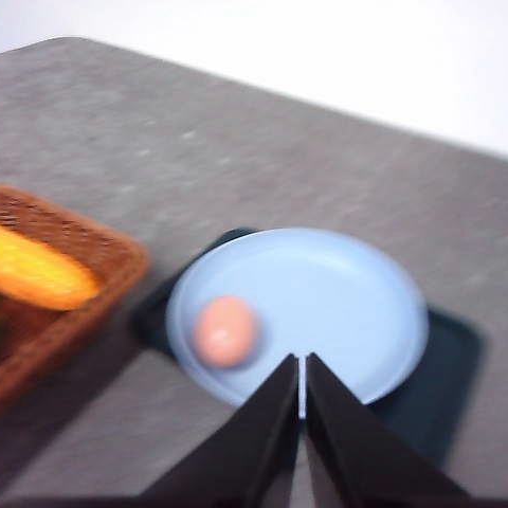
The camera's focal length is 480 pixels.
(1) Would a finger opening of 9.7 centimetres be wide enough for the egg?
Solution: Yes.
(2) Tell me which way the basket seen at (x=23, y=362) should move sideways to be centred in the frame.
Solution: Right.
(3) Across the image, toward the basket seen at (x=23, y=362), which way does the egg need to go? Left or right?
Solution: Left.
